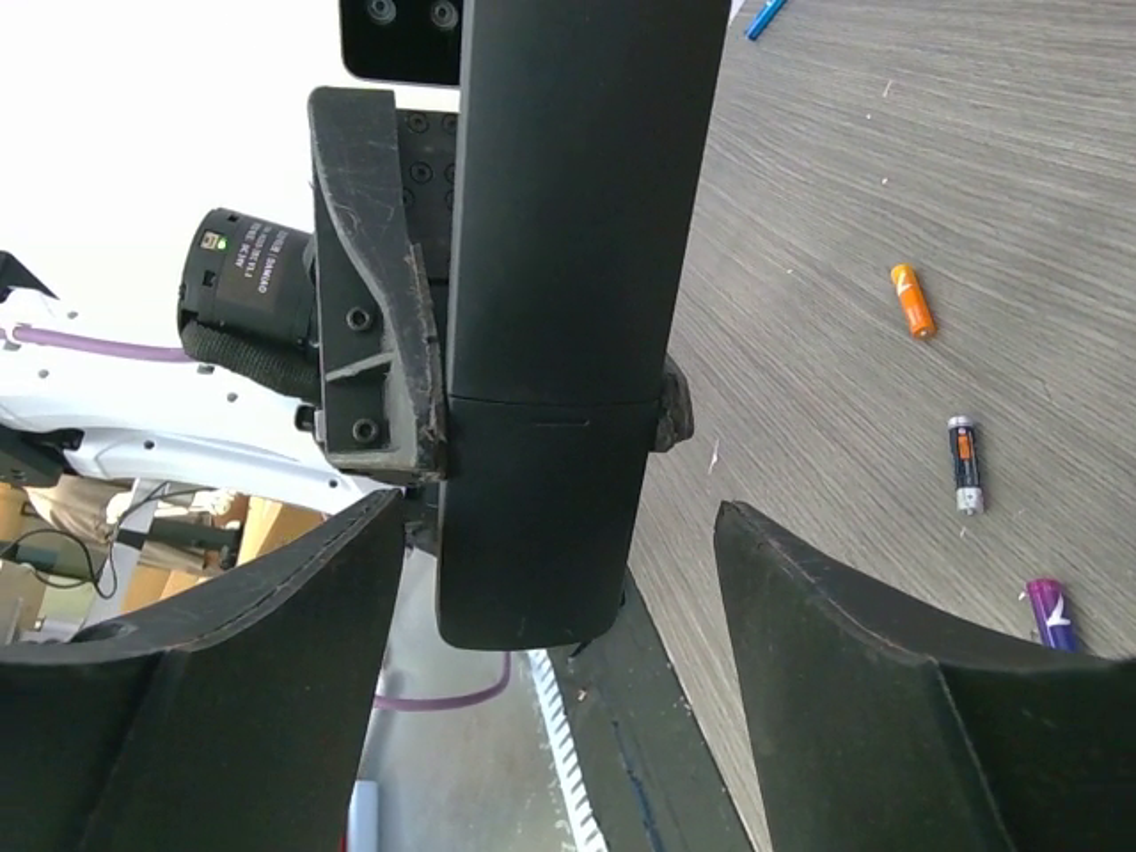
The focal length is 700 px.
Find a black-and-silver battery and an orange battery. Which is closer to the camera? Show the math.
Black-and-silver battery: at (964, 448), depth ≈ 29.2 cm
Orange battery: at (920, 323), depth ≈ 33.0 cm
Comparison: 29.2 < 33.0
Closer: black-and-silver battery
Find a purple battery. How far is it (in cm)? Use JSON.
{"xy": [1048, 595], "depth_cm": 24.7}
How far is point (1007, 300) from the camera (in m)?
0.306
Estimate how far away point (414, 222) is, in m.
0.194
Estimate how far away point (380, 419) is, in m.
0.184
